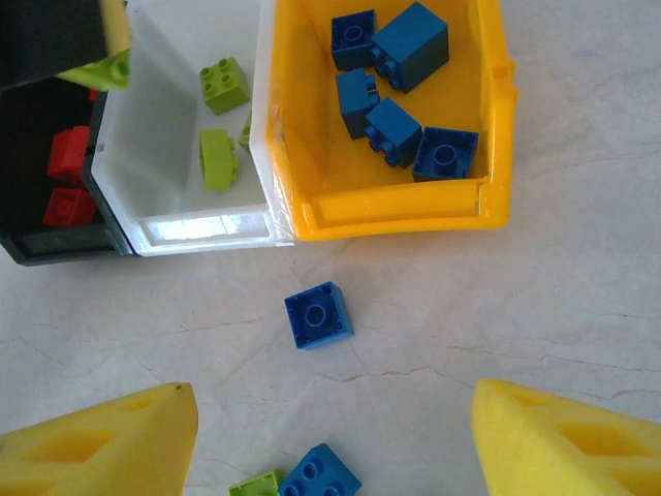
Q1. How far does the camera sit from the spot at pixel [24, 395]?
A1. Somewhere near 32.2 centimeters.

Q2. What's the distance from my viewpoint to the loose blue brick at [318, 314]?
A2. 24.1 centimeters from the camera.

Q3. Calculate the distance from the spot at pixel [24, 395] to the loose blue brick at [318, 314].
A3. It's about 26.3 centimeters.

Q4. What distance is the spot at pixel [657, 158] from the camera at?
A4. The camera is 22.4 centimeters from the spot at pixel [657, 158].

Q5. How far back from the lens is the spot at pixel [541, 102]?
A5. I'd estimate 25.3 centimeters.

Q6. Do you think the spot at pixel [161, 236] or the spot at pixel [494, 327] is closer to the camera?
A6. The spot at pixel [494, 327] is nearer the lens.

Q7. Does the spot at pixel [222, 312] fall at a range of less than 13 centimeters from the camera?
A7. no

